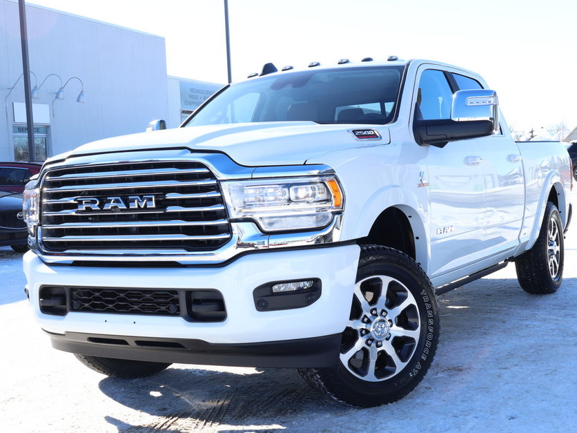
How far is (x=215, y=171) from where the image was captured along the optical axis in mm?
3083

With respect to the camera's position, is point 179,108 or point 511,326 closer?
point 511,326

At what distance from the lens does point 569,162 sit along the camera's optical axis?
22.7ft

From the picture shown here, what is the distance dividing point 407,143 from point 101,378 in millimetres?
2421

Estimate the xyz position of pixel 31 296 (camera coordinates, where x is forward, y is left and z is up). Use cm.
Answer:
(359, 134, -42)

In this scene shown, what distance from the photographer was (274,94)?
193 inches

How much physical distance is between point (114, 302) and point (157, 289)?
29 cm

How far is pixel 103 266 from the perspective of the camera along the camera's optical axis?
3361 mm

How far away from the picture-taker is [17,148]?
84.0 feet

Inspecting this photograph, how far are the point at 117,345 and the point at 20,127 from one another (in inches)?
967

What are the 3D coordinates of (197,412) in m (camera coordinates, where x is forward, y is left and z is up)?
(3.64, 0.48, -1.04)

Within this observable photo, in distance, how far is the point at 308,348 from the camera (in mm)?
3131

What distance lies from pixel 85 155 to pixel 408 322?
191cm

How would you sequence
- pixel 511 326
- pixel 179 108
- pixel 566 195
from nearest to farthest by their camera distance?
pixel 511 326 < pixel 566 195 < pixel 179 108

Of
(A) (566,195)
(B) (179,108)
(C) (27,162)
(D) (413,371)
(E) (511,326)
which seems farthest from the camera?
(B) (179,108)

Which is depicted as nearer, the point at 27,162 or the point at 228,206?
the point at 228,206

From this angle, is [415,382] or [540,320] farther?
[540,320]

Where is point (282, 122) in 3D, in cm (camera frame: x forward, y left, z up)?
(405, 3, 55)

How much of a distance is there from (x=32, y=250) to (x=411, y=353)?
211 centimetres

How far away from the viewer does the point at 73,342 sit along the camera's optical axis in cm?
351

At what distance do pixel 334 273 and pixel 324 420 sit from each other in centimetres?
80

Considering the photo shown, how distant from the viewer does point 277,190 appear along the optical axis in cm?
310

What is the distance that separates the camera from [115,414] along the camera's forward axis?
3699 millimetres
